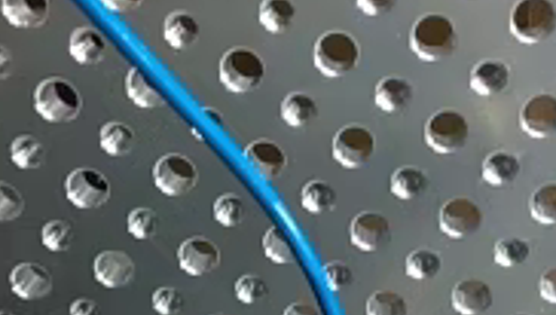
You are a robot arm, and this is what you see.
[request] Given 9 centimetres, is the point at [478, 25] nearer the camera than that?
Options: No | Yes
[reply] No
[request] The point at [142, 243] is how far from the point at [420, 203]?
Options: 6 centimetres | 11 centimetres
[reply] 6 centimetres
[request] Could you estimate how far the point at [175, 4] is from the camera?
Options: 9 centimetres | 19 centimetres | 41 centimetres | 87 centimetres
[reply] 19 centimetres
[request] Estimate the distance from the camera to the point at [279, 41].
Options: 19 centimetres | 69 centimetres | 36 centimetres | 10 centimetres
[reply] 19 centimetres
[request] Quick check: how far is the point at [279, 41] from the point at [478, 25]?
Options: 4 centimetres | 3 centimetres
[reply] 4 centimetres
